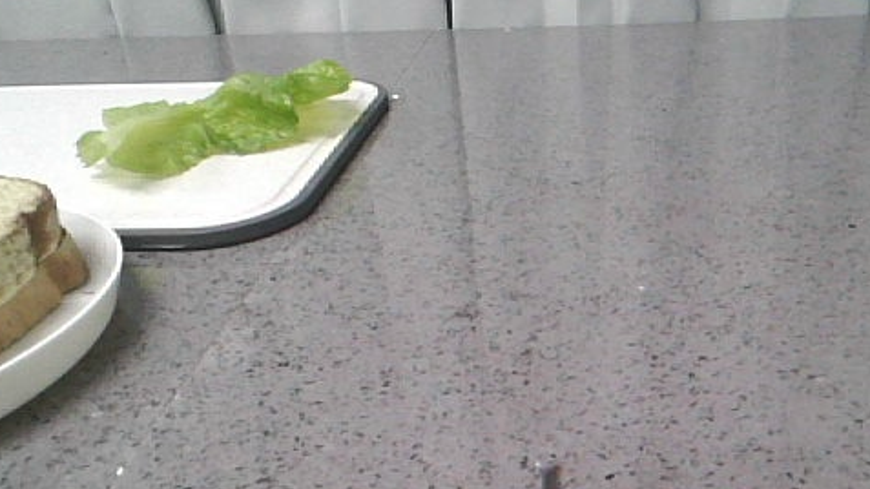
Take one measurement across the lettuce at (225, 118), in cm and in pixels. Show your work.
Actual size ≈ 14.1 cm
Edge pixels: (80, 157), (348, 86)
Size in the image = sqrt((348 - 80)^2 + (157 - 86)^2) = 277 px
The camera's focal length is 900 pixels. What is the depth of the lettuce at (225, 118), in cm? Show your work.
Distance from the camera = focal length * actual size / size in the image = 900 * 14.1 / 277 = 45.8 cm
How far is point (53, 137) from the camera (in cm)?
50.1
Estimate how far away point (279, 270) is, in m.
0.354
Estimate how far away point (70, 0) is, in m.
0.744
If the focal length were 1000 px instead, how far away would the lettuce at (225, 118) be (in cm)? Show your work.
Distance from the camera = focal length * actual size / size in the image = 1000 * 14.1 / 277 = 50.9 cm
